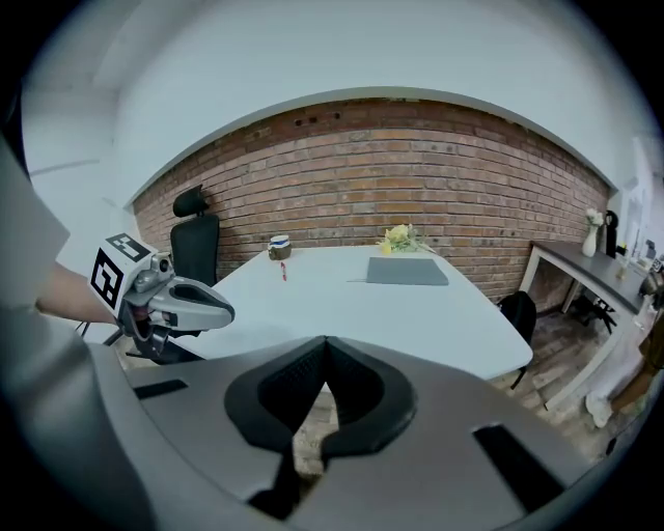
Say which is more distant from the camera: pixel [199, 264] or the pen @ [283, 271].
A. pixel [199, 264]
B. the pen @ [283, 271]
A.
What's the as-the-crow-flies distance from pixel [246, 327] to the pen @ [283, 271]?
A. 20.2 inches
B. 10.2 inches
B.
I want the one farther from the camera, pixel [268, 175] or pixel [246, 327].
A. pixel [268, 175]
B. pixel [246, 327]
A.
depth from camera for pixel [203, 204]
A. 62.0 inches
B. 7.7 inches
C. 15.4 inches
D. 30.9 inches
D.
